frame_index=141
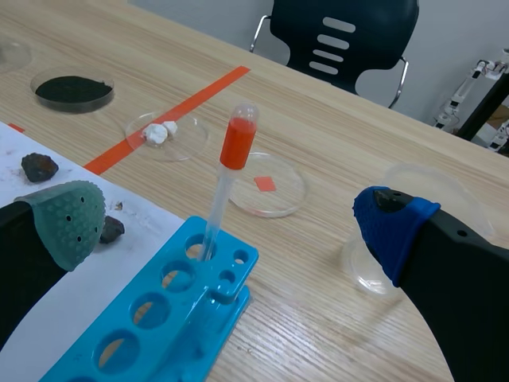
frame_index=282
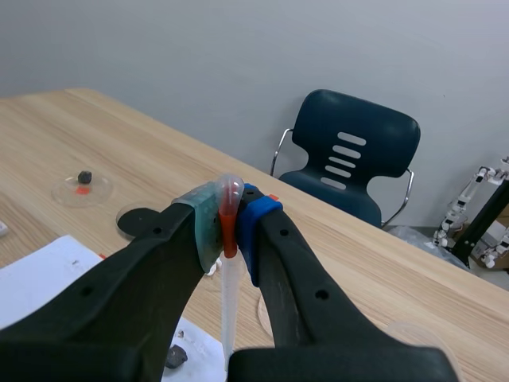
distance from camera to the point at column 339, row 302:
63 mm.
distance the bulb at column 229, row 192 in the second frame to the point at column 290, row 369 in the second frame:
73 mm.
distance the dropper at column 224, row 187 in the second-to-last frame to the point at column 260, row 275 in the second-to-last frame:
131 mm.
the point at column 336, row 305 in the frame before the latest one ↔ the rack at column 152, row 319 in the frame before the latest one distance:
157 mm.
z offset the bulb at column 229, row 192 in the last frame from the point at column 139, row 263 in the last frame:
37 mm.
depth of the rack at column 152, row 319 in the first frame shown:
153 mm.
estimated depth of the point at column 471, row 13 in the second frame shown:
1103 mm.
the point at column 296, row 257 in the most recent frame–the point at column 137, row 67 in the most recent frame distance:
1238 mm.
